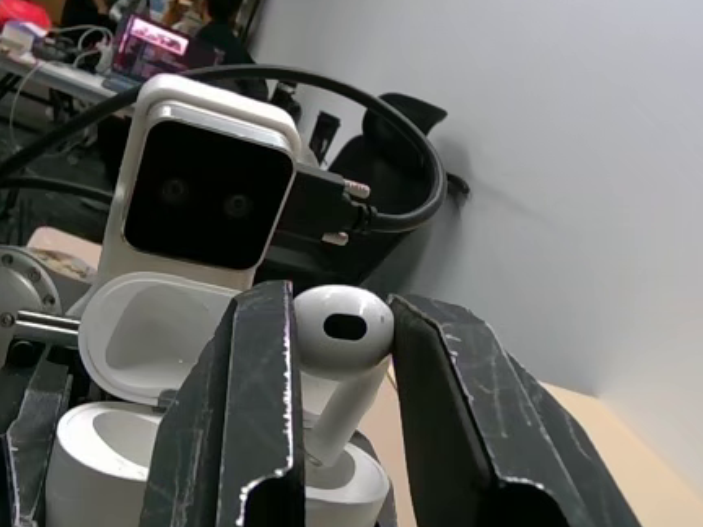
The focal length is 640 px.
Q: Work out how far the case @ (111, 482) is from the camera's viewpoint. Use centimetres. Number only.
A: 9.7
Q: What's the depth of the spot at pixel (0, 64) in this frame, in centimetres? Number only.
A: 147.1
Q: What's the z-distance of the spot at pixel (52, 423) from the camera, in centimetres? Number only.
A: 12.4
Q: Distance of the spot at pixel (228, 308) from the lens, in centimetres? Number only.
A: 9.0
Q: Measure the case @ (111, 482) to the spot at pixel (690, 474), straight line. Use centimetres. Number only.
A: 83.3
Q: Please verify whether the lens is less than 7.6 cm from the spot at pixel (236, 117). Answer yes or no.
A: No
